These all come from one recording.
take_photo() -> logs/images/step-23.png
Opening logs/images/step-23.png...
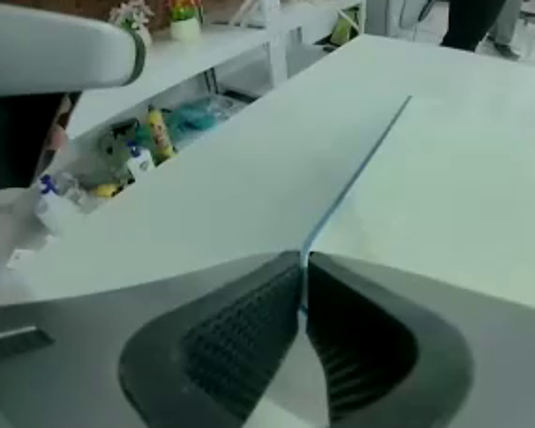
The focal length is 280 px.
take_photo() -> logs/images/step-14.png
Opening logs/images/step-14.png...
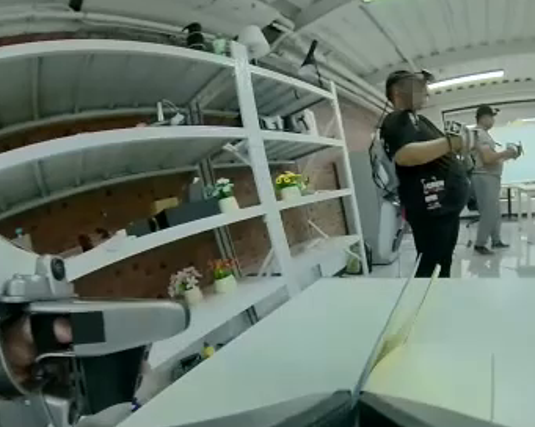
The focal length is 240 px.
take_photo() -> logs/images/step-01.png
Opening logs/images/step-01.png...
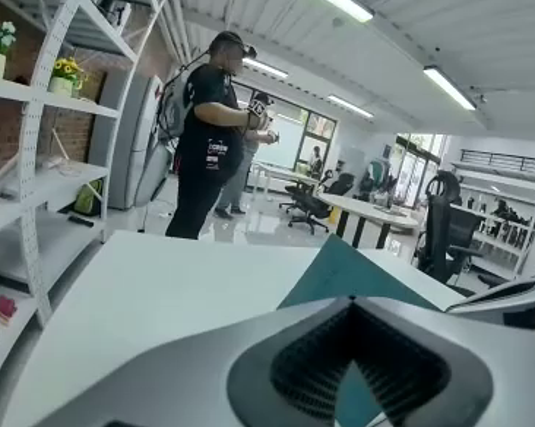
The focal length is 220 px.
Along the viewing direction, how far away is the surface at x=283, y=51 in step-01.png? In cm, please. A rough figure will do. 324
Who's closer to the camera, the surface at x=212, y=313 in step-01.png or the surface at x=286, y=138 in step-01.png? surface at x=212, y=313 in step-01.png
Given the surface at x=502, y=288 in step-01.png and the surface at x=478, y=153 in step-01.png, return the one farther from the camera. surface at x=478, y=153 in step-01.png
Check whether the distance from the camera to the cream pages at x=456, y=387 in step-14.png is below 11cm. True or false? False.
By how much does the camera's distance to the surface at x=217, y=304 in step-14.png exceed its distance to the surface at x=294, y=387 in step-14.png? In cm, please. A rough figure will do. 96
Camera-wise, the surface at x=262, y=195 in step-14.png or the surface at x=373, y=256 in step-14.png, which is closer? surface at x=262, y=195 in step-14.png
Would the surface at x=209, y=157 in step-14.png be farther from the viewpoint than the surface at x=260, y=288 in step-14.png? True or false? True.
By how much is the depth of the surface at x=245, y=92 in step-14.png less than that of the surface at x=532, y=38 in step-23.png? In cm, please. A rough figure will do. 67
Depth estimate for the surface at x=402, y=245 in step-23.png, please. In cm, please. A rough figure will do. 17
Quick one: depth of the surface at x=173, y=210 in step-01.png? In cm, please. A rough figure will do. 290
